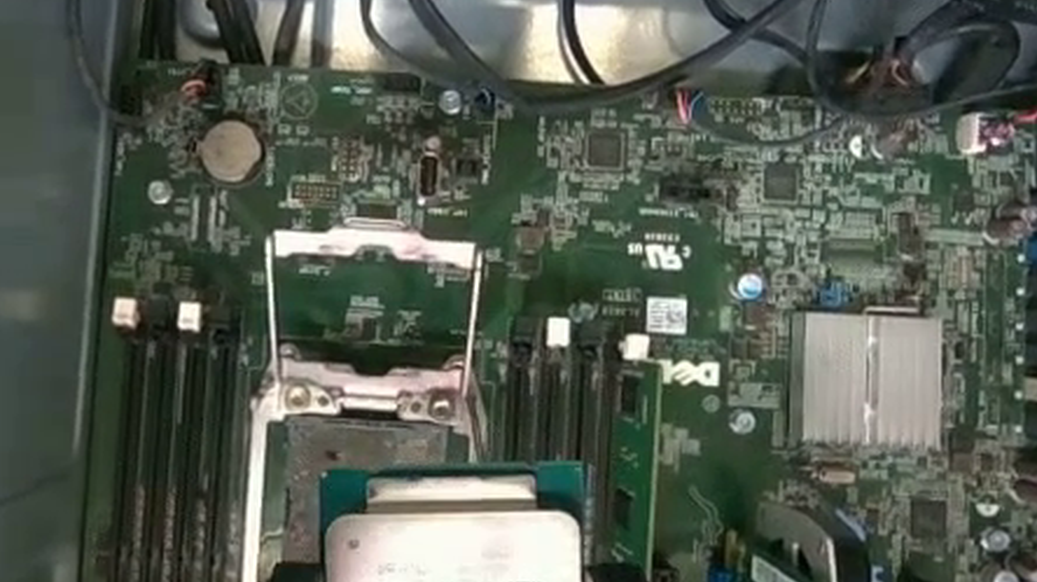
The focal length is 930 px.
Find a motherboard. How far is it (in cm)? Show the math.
Pixel: (767, 337)
Edge pixels: (94, 372), (1022, 425)
Size in the image = sqrt((1022 - 94)^2 + (425 - 372)^2) = 930 px
Physical size ≈ 30.2 cm
Distance from the camera = focal length * physical size / size in the image = 930 * 30.2 / 930 = 30.2 cm
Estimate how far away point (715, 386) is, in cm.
30.0
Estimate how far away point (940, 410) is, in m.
0.289
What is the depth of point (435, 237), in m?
0.304
